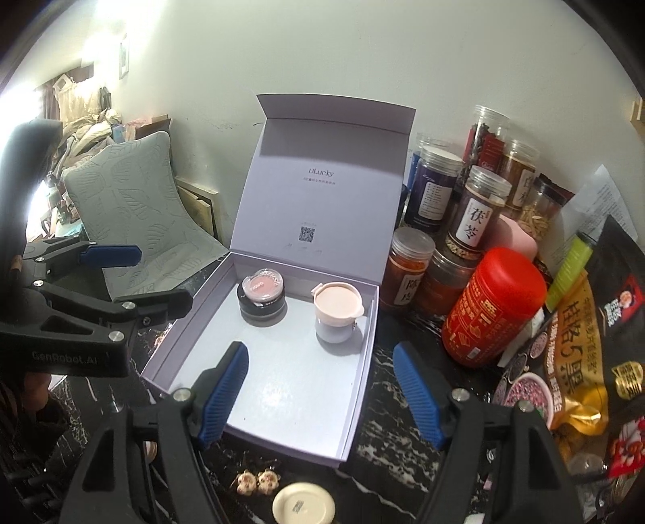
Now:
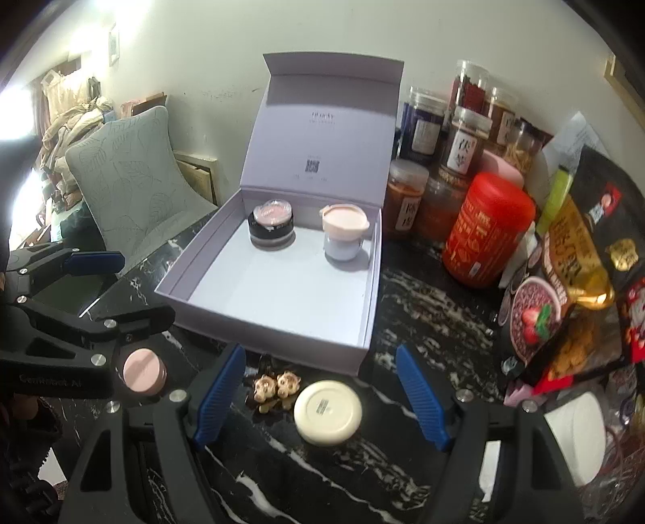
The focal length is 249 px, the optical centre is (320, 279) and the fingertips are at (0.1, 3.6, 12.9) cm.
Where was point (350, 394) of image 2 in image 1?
[324, 496]
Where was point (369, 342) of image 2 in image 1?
[351, 441]
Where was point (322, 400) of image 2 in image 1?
[298, 501]
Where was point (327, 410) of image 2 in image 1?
[302, 510]
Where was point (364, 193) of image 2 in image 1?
[361, 269]
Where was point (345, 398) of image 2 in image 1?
[320, 501]
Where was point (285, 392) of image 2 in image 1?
[265, 489]
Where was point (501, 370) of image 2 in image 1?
[486, 458]
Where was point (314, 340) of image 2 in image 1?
[293, 449]
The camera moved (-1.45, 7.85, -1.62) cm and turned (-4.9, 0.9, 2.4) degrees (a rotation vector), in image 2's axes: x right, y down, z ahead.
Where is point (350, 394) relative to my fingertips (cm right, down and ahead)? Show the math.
Match in image 1: (324, 496)
Lens distortion: too large to triangulate
Depth by eye ≈ 17.8 cm
Right of the camera ≈ 2.3 cm
Down from the camera ≈ 9.0 cm
From the fingertips = (right, down, depth) − fingertips = (2.3, 9.0, 17.8) − (0.1, 3.6, 12.9) = (2.2, 5.4, 4.9) cm
Is that point where the fingertips would close? no
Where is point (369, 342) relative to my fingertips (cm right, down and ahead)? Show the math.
Match in image 1: (351, 441)
Lens distortion: too large to triangulate
Depth by eye ≈ 19.9 cm
Right of the camera ≈ 4.0 cm
Down from the camera ≈ 5.2 cm
From the fingertips = (right, down, depth) − fingertips = (4.0, 5.2, 19.9) − (0.1, 3.6, 12.9) = (3.9, 1.6, 7.0) cm
Is that point where the fingertips would close? no
